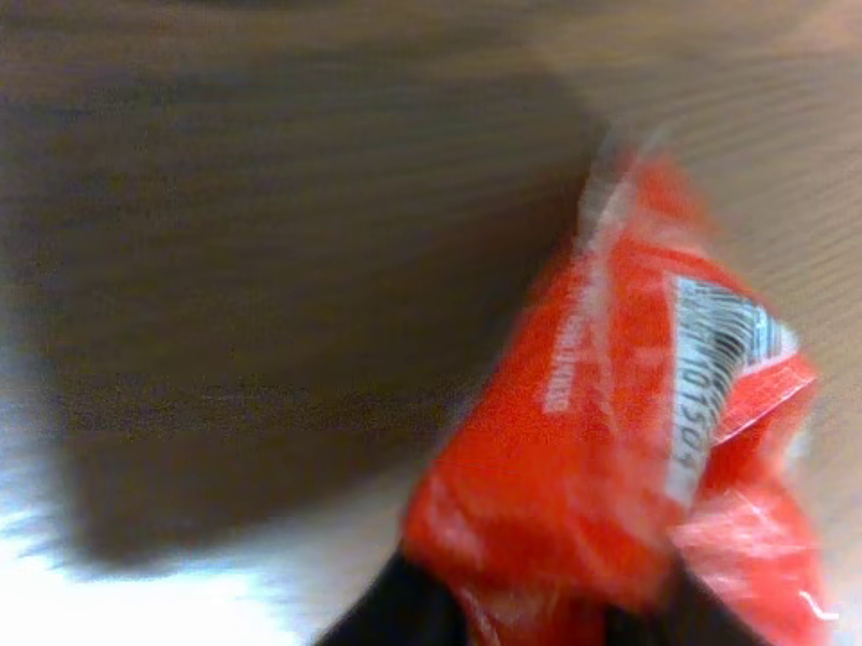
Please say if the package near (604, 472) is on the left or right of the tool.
right

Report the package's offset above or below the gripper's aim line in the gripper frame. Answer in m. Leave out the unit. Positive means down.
-0.024

